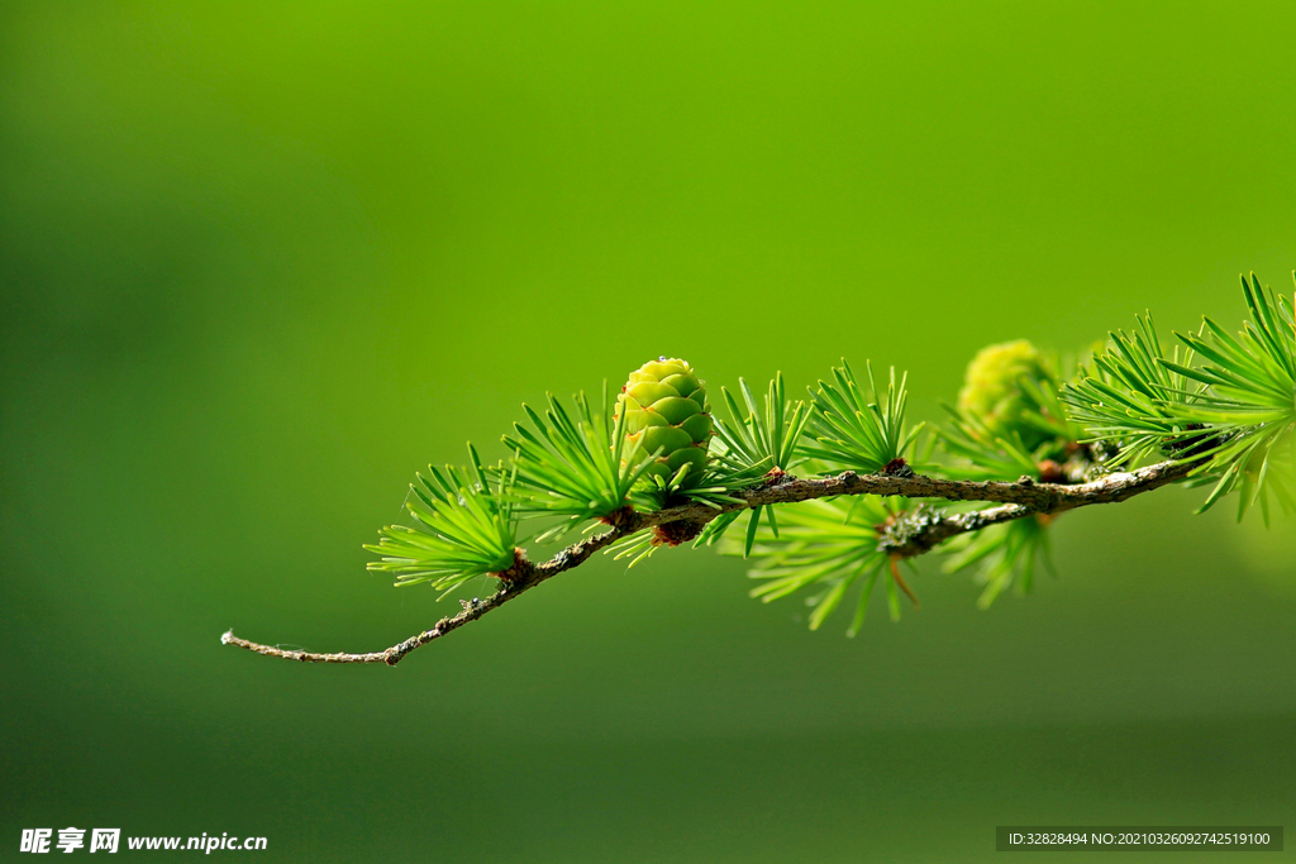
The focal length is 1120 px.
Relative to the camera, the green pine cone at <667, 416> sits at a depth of 8.4 inches.
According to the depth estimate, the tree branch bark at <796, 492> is 8.0 inches from the camera.
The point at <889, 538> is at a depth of 10.6 inches.
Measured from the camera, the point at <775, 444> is 8.9 inches away.
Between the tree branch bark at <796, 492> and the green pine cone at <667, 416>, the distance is 1.1 inches.
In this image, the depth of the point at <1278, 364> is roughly 7.9 inches.
